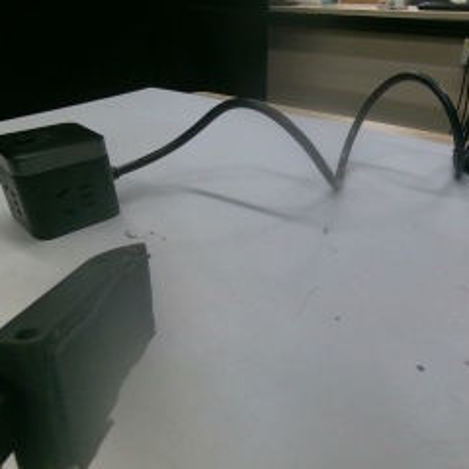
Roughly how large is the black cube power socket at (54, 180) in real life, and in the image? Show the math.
True span ≈ 7.0 cm
Edges: (42, 128), (67, 230)
Span in the image = √((67 - 42)² + (230 - 128)²) = 105 px
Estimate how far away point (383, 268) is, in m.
0.25
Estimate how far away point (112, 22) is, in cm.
102.1
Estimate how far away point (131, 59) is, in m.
1.09
